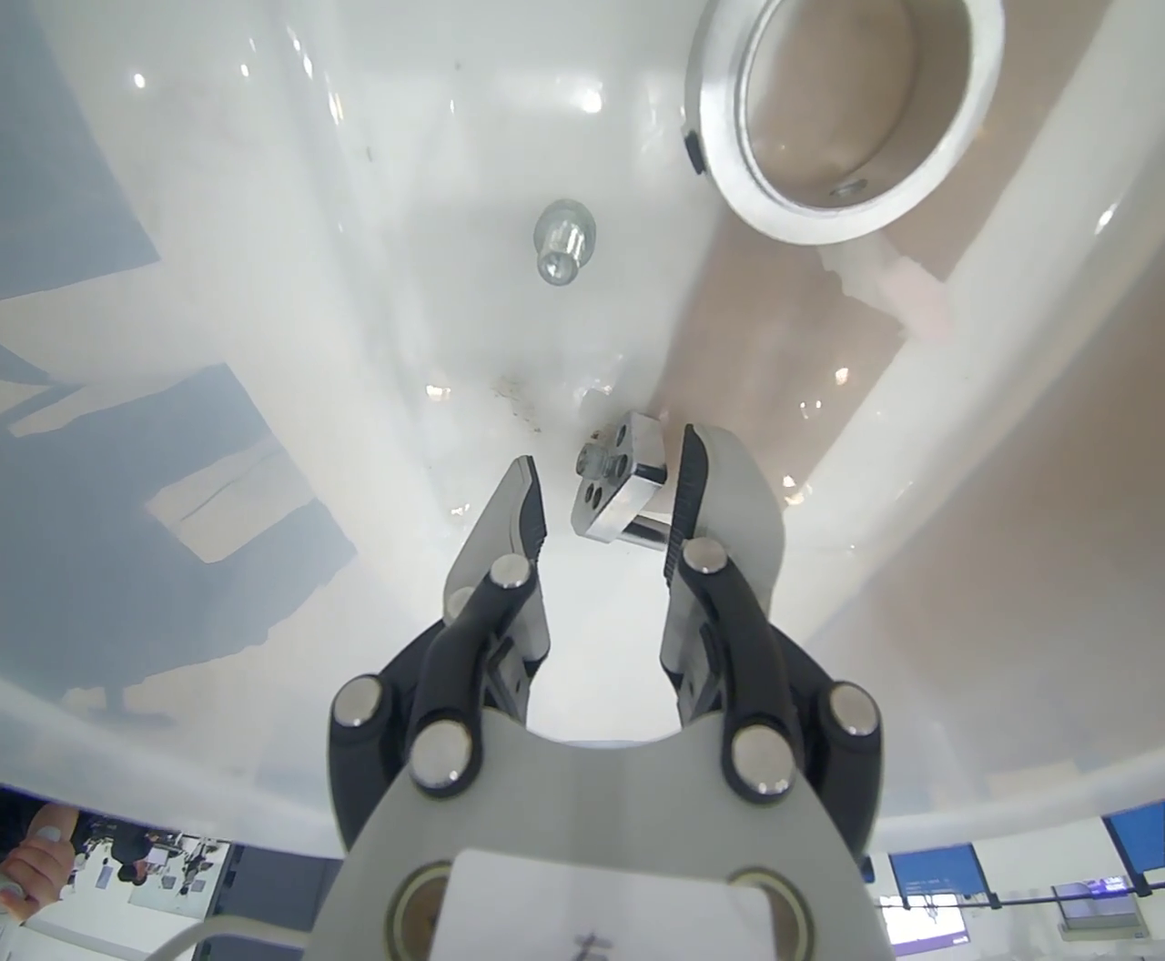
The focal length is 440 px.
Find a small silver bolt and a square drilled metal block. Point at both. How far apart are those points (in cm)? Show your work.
Small silver bolt: pixel (563, 243), depth ≈ 8.9 cm
Square drilled metal block: pixel (618, 486), depth ≈ 11.6 cm
Offset in the image plane ≈ 5.3 cm
Depth offset = 11.6 - 8.9 = 2.7 cm
Total distance = √(offset in the image plane² + depth offset²) = √(5.3² + 2.7²) = 5.9 cm
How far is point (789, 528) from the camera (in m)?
0.17
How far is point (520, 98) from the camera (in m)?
0.08
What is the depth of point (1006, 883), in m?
2.38
